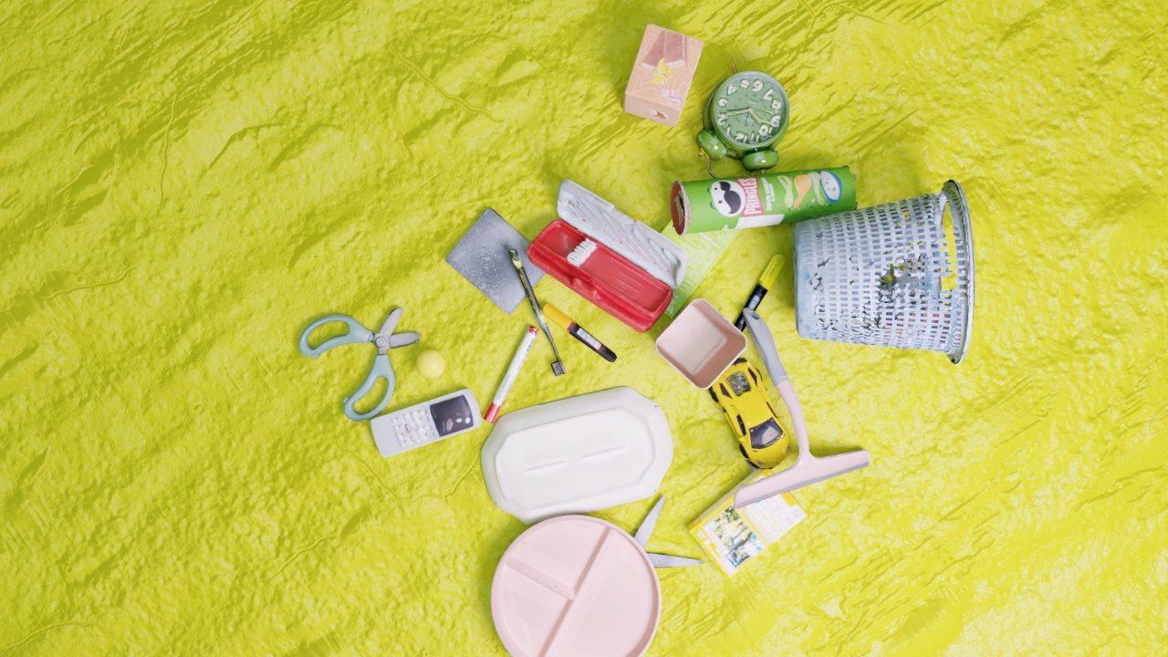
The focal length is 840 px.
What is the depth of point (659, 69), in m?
1.060
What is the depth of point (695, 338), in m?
1.051
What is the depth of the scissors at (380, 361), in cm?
115.9
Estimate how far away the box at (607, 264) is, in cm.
108.2
